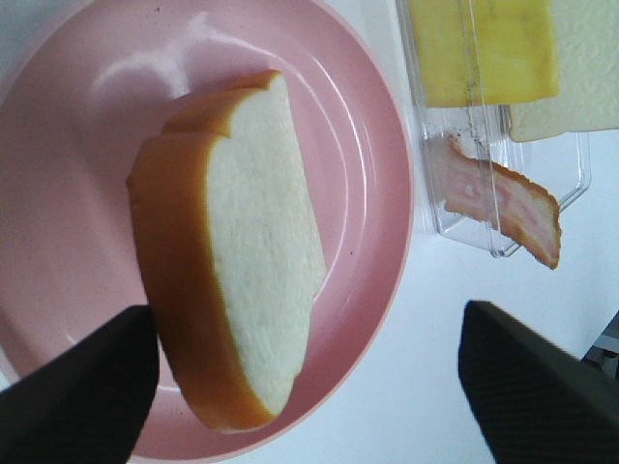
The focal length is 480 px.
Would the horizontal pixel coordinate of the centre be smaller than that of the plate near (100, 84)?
no
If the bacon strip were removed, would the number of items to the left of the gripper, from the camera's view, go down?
no
